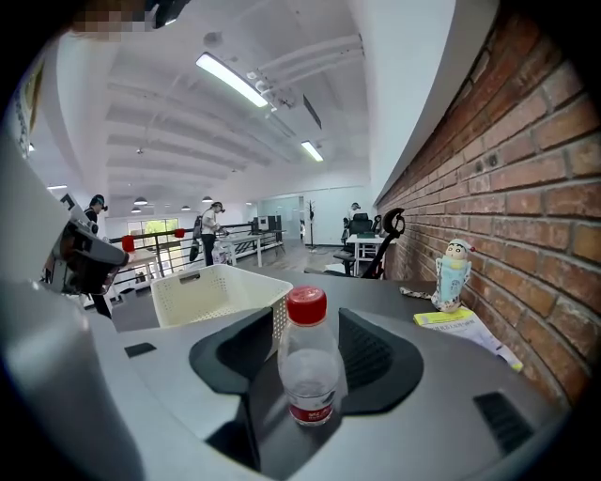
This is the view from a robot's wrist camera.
From the lens, the point at column 362, row 244 is about 1.83 metres away.
The range from the camera to the point at column 332, row 123 is 2.54 metres.
Looking through the camera, the point at column 303, row 205 is about 5.41 metres away.
The point at column 248, row 199 sits 6.13 metres from the camera.
The camera depth at the point at column 330, row 219 is 5.12 metres.
The point at column 385, row 123 and the point at column 248, row 199 sit about 6.17 metres from each other.
